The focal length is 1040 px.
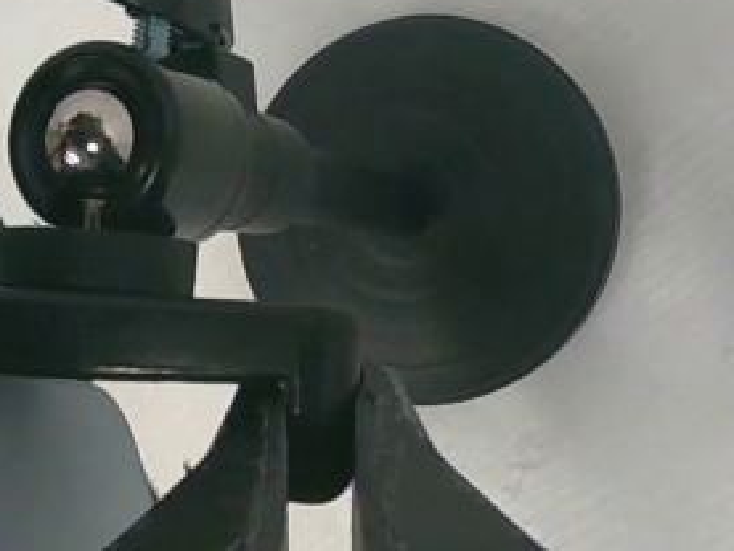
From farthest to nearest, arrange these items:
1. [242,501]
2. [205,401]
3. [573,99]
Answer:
[205,401] → [573,99] → [242,501]

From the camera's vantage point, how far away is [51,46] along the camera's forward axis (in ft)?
1.149

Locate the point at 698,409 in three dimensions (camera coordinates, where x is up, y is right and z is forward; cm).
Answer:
(-3.6, 8.9, 28.0)

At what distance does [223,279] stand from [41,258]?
19.8cm

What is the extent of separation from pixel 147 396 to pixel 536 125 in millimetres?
152

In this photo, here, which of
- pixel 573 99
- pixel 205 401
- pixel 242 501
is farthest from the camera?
pixel 205 401

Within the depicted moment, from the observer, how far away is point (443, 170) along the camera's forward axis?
0.287 metres

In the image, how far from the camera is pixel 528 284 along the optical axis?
282 mm

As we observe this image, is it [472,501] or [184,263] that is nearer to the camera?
[472,501]

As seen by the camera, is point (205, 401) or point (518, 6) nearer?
point (518, 6)

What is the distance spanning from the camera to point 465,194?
28.5 cm

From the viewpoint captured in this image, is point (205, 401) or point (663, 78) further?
point (205, 401)

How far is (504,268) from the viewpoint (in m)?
0.283

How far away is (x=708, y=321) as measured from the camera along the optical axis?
27.9 centimetres

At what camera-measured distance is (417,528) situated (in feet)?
0.292

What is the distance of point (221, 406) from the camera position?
0.326 metres

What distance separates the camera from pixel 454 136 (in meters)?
0.286

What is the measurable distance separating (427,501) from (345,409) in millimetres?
38

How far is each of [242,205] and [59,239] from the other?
44mm

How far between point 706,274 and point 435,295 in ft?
0.238

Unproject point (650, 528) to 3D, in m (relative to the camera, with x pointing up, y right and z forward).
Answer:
(-0.069, 0.077, 0.283)

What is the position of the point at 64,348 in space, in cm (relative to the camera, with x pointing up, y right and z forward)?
(-0.9, -3.6, 12.3)

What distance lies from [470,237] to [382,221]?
0.025 meters
